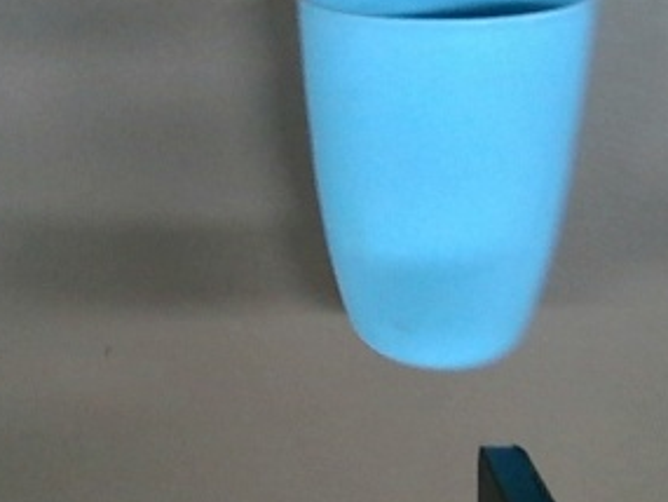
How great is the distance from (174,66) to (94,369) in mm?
115

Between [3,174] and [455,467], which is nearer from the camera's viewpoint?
[3,174]

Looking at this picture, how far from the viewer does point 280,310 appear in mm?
317

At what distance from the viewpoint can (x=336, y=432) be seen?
0.335 m

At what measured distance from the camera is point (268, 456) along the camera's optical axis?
33.9 centimetres

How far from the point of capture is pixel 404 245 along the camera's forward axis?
24.8cm

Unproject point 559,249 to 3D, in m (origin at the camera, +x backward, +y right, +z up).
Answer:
(-0.306, 0.073, 0.001)

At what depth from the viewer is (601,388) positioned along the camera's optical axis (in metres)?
0.326

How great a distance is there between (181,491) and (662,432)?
173mm

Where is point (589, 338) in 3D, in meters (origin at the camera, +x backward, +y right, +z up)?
(-0.319, 0.086, -0.029)

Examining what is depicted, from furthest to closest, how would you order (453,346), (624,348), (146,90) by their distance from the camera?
1. (624,348)
2. (146,90)
3. (453,346)

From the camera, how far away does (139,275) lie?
31.3cm

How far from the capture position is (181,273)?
31.2cm

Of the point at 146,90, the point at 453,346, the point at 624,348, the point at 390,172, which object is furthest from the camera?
the point at 624,348

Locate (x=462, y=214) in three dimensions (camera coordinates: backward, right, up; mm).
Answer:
(-241, 33, 10)

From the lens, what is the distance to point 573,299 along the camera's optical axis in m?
0.313

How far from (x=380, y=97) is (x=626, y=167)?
0.104m

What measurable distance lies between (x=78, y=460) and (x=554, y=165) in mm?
206

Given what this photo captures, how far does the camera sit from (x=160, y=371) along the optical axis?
1.073ft

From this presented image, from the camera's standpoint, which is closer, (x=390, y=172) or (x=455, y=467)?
(x=390, y=172)

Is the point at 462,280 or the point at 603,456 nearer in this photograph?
the point at 462,280

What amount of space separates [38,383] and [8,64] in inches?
4.62

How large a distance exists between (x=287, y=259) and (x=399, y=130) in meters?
0.090
